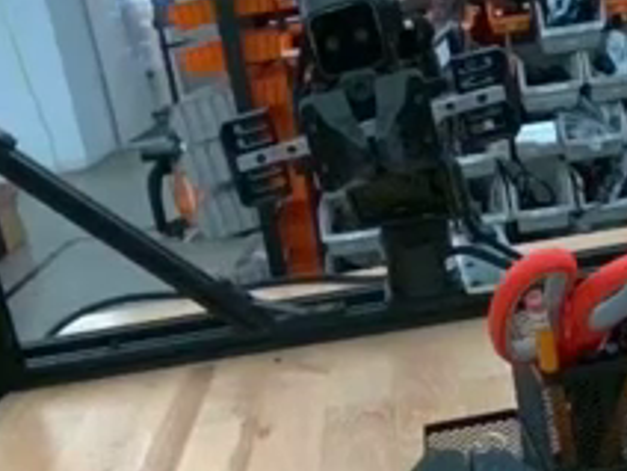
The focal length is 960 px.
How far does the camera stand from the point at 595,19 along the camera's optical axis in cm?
212.7

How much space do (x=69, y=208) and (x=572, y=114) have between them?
1653mm

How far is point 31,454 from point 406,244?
31.8 centimetres

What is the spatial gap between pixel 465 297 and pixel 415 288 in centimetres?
4.1

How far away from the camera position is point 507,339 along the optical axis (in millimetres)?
379

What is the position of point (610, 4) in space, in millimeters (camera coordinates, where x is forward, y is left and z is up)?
(2149, -661, 508)

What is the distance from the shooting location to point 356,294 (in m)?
0.792

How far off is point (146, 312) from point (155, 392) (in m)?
0.160

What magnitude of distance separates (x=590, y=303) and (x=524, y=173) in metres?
1.984

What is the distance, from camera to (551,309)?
368 millimetres

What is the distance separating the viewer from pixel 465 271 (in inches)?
31.07

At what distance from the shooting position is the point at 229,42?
8.301 ft

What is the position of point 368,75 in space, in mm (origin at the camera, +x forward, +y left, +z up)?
(600, -35, 96)

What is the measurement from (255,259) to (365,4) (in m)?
2.195

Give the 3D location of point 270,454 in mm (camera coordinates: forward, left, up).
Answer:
(586, 26, -135)

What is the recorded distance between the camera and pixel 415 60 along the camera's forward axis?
2.036 feet

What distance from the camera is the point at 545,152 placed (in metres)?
2.243

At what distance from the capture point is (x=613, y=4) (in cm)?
215.0
